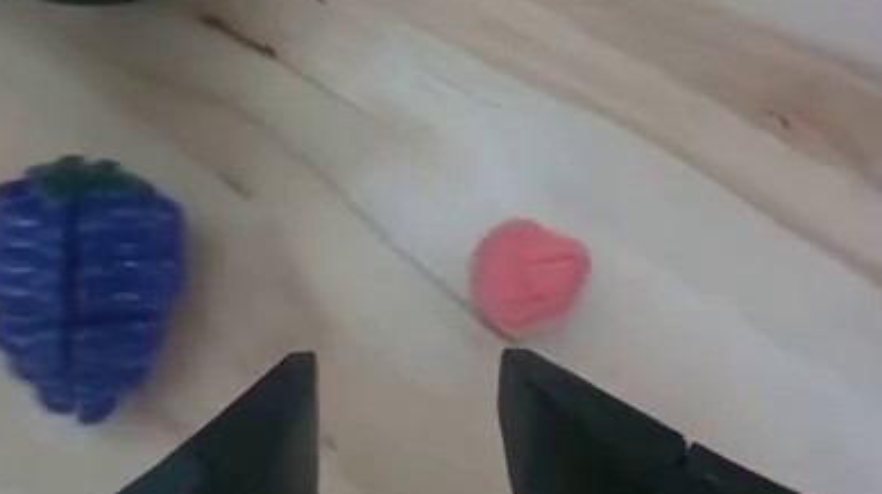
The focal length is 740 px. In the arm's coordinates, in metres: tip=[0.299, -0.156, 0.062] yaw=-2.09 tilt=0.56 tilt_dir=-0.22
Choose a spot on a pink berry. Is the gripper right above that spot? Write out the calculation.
Pink berry: pixel (529, 275)
Spot straight below the gripper: (442, 378)
Offset right in the image ~ 0.022 m
Offset up in the image ~ 0.023 m
Image right, in the arm's axes = (cos(yaw), sin(yaw)) = (cos(-2.09), sin(-2.09)) = (-0.496, -0.868)
Image up, in the arm's axes = (-sin(yaw), cos(yaw)) = (0.868, -0.496)
Move = offset right * image right + offset up * image up = 0.022 * (-0.496, -0.868) + 0.023 * (0.868, -0.496) = (0.009, -0.031) m
Goal = tip + move = (0.299, -0.156) + (0.009, -0.031) = (0.308, -0.187) m
Distance to move = sqrt(0.009**2 + (-0.031)**2) = 0.032 m
Lined up (within 0.02 m)? 0.032 >= 0.02, so no
